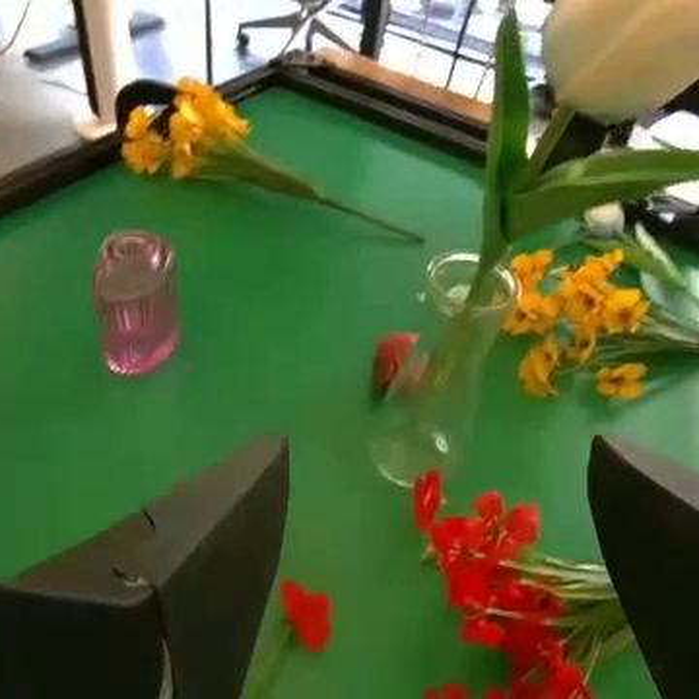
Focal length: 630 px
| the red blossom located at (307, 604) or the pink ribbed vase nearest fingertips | the red blossom |
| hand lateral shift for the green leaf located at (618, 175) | right 60 mm |
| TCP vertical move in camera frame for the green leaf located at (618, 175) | up |
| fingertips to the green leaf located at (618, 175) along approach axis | 83 mm |
